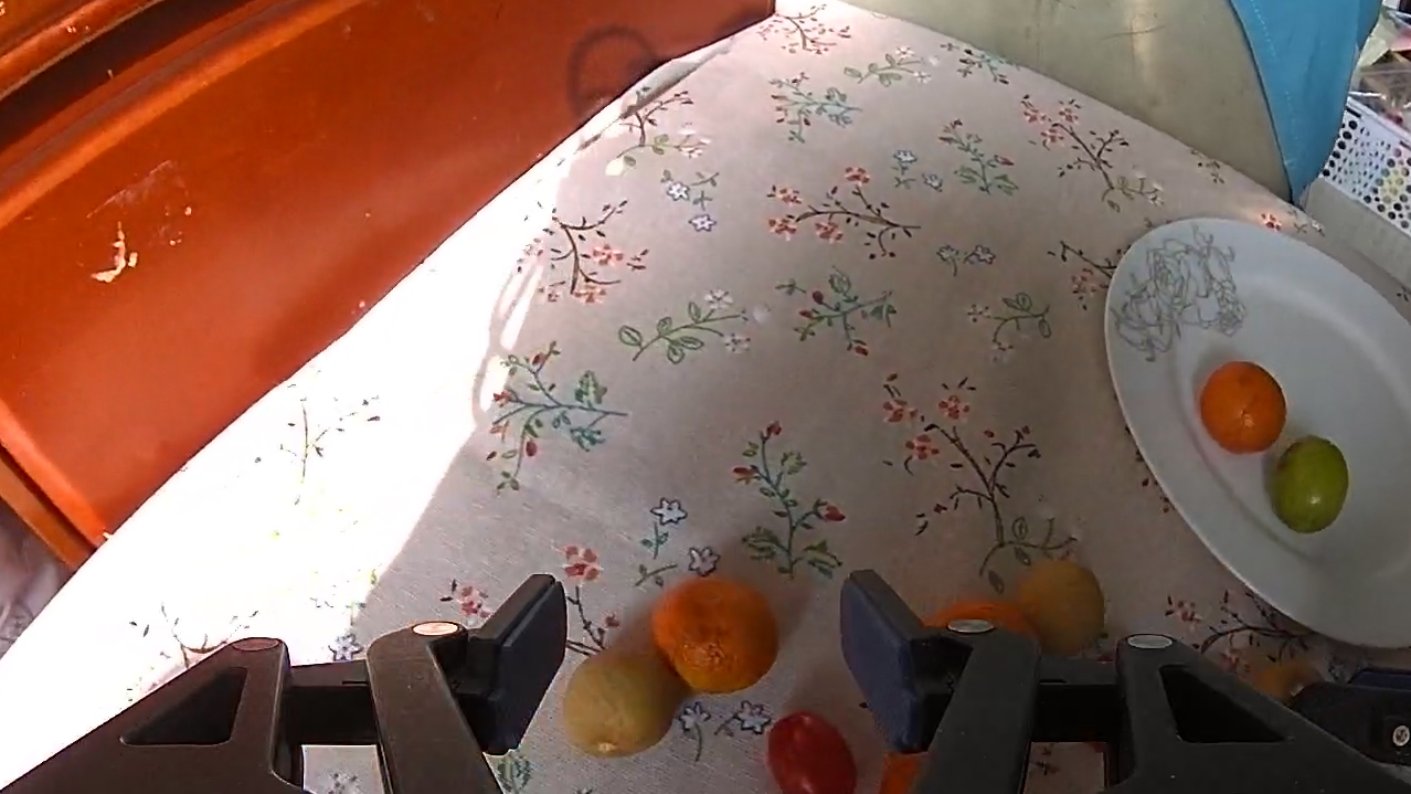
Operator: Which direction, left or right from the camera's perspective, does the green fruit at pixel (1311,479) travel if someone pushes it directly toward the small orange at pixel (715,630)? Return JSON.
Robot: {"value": "left"}
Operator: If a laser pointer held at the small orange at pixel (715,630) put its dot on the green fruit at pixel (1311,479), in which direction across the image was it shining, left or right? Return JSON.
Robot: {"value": "right"}
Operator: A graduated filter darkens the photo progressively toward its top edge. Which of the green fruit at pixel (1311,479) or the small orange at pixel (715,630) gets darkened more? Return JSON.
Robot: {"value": "the green fruit"}
